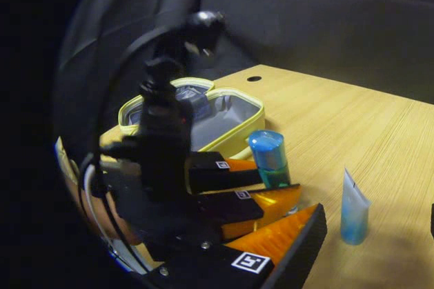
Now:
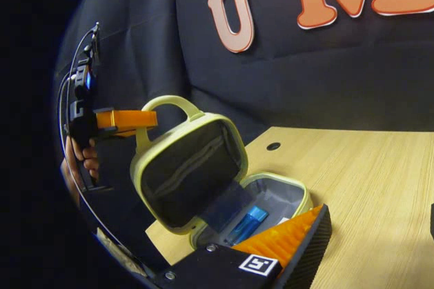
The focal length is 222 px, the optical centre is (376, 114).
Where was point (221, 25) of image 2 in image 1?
out of view
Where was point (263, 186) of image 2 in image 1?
[228, 104]
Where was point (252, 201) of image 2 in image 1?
[211, 116]
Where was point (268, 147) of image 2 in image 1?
[248, 79]
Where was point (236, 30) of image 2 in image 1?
out of view
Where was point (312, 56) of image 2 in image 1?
[317, 0]
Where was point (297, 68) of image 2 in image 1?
[300, 10]
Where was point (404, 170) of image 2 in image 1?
[367, 122]
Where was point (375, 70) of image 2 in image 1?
[370, 22]
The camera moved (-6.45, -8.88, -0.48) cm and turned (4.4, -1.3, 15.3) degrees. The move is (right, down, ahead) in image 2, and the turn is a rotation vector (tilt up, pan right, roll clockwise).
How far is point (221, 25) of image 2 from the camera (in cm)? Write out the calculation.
Same point in image 1: out of view, so can't triangulate
Depth ≈ 58.9 cm
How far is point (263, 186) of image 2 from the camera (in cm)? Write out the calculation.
Same point in image 1: (228, 104)
Lens distortion: too large to triangulate
Depth ≈ 45.2 cm
